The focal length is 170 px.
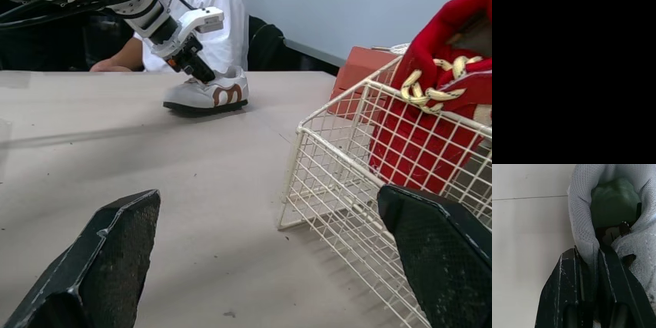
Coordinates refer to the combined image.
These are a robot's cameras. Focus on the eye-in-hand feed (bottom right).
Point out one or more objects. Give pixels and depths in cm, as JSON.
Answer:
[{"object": "white shoe", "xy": [646, 236], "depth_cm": 8.2}]

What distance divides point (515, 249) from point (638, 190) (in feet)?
0.313

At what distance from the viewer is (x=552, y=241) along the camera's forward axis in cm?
12.8

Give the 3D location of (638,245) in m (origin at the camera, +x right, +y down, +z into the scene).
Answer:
(0.032, 0.000, 0.083)

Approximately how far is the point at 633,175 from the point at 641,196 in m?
0.013

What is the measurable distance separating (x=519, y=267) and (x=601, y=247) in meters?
0.071

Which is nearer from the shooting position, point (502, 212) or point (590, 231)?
point (590, 231)

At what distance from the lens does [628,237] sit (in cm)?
8.3

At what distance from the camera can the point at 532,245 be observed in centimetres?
12.9

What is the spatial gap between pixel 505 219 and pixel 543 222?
1.27 inches

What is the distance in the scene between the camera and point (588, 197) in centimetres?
8.6

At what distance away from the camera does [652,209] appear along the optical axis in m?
0.087

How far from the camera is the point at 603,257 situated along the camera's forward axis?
74 mm

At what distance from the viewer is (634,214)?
108 millimetres

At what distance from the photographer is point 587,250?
77 millimetres

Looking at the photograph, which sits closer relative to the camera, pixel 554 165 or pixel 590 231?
pixel 590 231

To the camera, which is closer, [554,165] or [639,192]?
[639,192]

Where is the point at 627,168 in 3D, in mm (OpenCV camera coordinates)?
(28, -41, 87)
